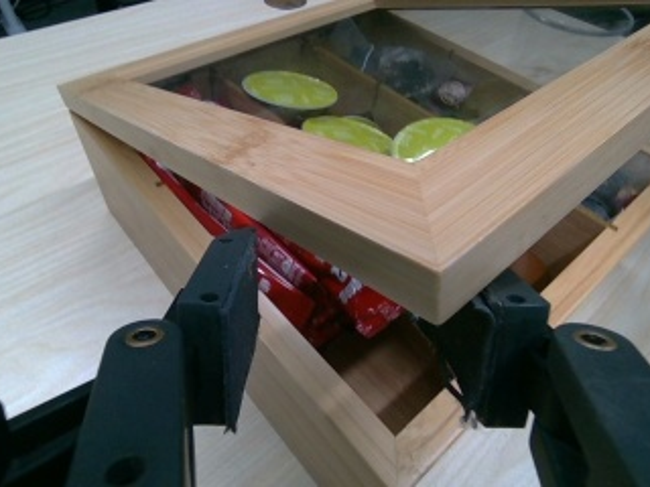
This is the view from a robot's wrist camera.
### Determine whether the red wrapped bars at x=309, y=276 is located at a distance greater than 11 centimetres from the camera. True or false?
True

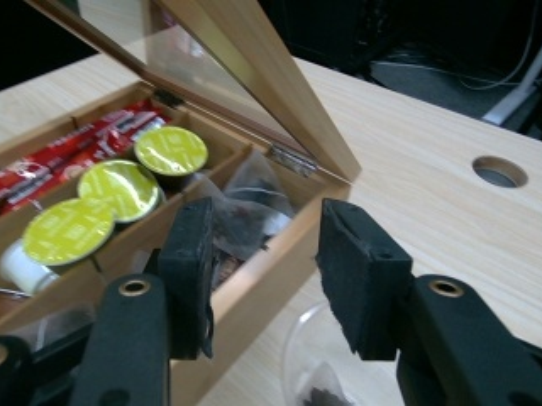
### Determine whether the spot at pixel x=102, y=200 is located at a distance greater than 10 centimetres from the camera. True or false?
True

